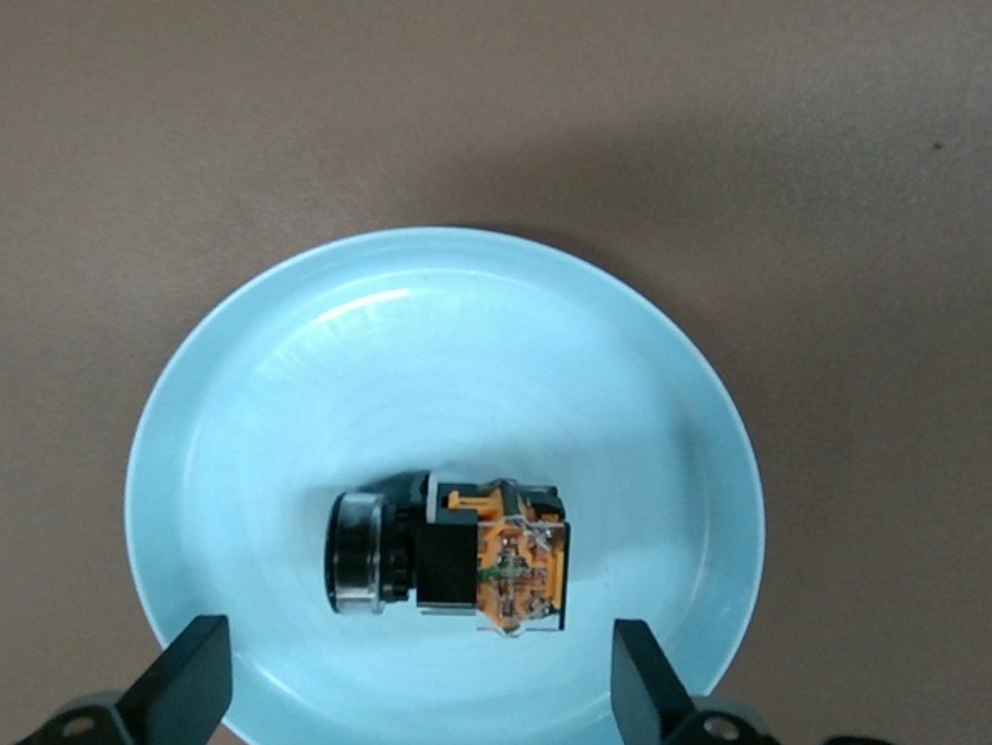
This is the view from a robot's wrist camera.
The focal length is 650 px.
> From the wrist camera view, is the light blue plate at pixel column 462, row 352 on the gripper's left side? Answer yes or no.
no
> how much further does the gripper need to advance to be level with the light blue plate at pixel column 462, row 352
(in cm)
2.5 cm
> Gripper-frame vertical error to the light blue plate at pixel column 462, row 352, in cm?
up by 7.6 cm
